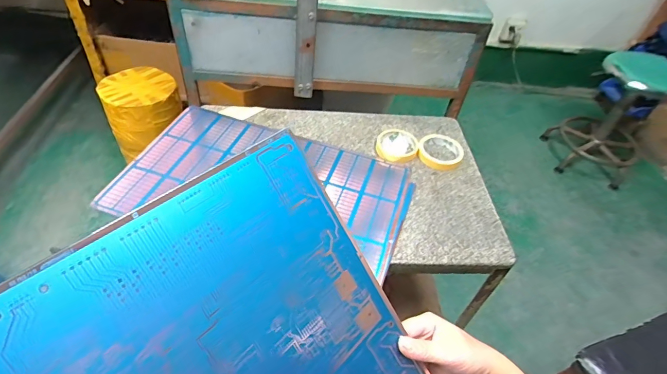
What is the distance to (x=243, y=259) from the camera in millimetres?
313

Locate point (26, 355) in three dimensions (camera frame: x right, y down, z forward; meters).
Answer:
(-0.177, 0.098, 0.226)

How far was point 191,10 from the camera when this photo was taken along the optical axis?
0.74 metres

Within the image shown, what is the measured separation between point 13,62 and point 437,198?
2.04 meters

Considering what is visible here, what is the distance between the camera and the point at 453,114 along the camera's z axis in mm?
934

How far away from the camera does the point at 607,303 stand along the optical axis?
129.7cm

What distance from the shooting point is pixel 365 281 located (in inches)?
14.87

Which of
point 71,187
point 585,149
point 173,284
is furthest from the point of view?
point 585,149

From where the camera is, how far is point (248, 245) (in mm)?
317

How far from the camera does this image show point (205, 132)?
2.673 feet

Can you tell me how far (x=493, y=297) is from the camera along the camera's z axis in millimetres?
1192

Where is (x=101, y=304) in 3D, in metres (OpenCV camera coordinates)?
(-0.149, 0.076, 0.252)

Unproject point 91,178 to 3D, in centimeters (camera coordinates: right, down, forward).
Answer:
(-85.5, -3.0, 138.3)

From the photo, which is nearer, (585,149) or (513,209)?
(513,209)

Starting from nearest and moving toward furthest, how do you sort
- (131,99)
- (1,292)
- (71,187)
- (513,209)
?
1. (1,292)
2. (131,99)
3. (71,187)
4. (513,209)

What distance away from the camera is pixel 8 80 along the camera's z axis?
5.819 feet

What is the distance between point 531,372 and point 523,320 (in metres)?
0.14

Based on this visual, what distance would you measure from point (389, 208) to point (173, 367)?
51.4 centimetres

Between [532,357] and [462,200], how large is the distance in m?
0.67

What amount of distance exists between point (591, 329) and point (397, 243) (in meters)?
0.92

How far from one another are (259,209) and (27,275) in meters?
0.16

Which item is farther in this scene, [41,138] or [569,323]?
[41,138]

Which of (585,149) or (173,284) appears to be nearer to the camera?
(173,284)
